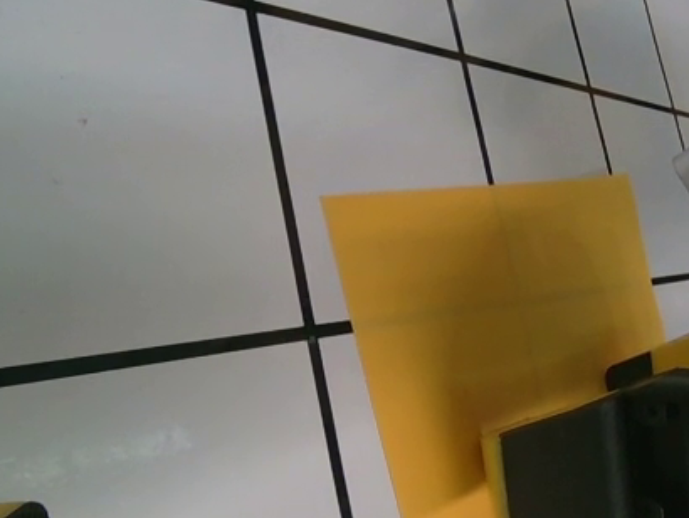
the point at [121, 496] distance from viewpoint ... 14.5 cm
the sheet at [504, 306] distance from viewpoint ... 24.6 cm
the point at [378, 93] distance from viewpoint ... 23.1 cm
